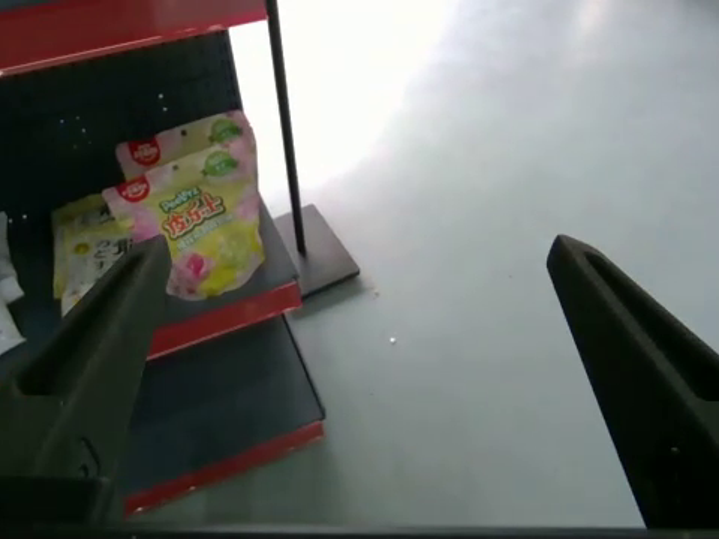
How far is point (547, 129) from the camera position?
5.718 feet

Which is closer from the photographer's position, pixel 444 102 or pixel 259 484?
pixel 259 484

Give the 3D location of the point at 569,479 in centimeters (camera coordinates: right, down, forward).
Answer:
(44.1, 44.4, 107.1)

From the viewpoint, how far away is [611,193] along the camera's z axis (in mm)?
1578

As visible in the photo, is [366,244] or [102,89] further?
[366,244]

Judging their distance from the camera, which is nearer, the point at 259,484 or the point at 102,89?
the point at 102,89

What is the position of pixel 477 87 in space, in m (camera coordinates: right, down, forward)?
(0.432, -0.672, 1.860)

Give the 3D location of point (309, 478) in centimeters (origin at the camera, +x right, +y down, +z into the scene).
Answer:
(-10.7, 44.4, 103.5)

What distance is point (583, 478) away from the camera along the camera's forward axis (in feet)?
3.526

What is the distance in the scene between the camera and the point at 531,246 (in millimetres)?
1437

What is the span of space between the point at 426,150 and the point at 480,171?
0.188 meters

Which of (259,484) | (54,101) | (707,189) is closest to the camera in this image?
(54,101)

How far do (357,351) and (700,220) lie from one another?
1116mm

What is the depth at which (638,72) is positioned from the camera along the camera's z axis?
1.966 m

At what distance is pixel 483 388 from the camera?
1.176m

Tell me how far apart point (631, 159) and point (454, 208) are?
0.649m

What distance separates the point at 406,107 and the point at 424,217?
0.521 meters

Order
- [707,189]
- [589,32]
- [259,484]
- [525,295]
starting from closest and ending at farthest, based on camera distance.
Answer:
1. [259,484]
2. [525,295]
3. [707,189]
4. [589,32]

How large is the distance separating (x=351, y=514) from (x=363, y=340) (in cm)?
39.8

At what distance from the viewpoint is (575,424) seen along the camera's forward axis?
114.1 cm

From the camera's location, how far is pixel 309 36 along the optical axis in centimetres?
200.2

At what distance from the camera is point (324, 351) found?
120.6cm

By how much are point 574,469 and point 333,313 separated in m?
0.637
